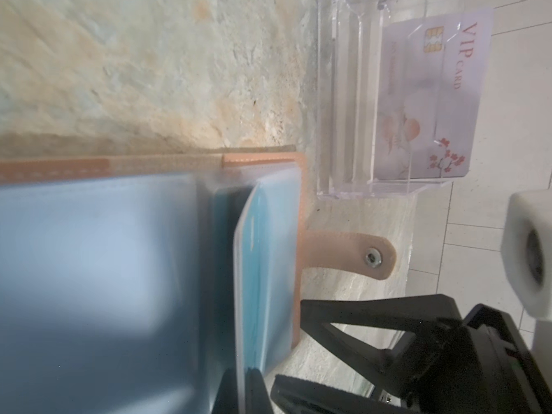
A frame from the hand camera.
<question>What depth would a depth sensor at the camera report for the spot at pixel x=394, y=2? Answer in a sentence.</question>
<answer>The depth is 16.7 centimetres.</answer>
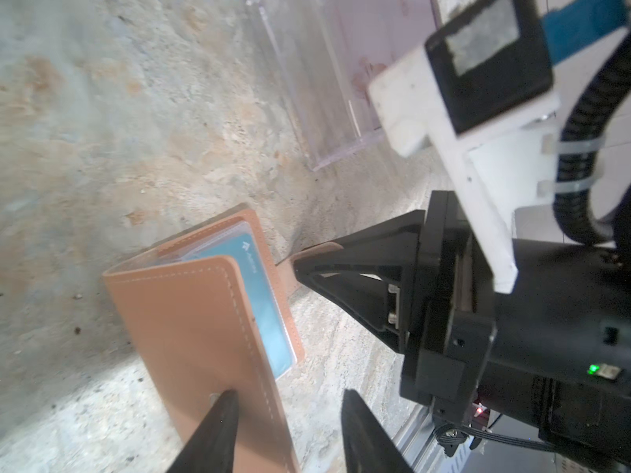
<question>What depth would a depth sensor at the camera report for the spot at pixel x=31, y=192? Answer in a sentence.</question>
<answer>The depth is 9.5 centimetres.</answer>
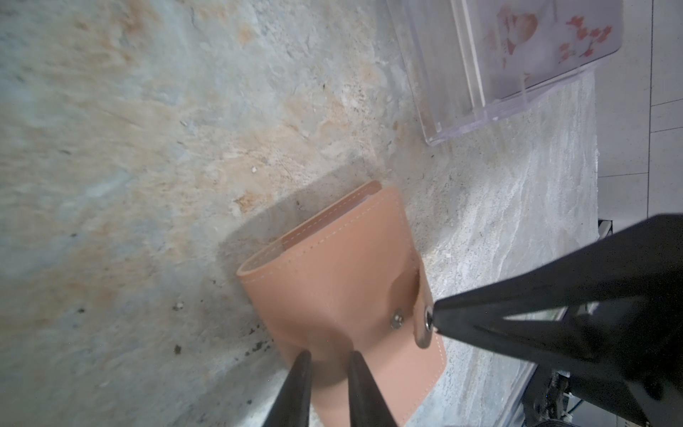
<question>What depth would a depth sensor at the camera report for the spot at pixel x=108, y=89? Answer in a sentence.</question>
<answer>The depth is 6.7 centimetres.</answer>
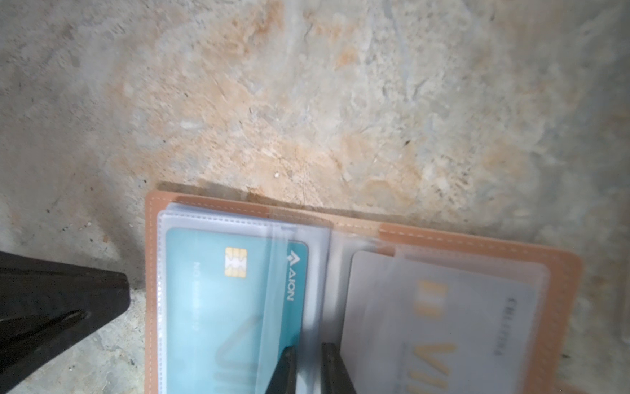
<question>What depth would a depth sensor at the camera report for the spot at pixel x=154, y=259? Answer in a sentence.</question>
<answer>The depth is 11.8 centimetres.</answer>
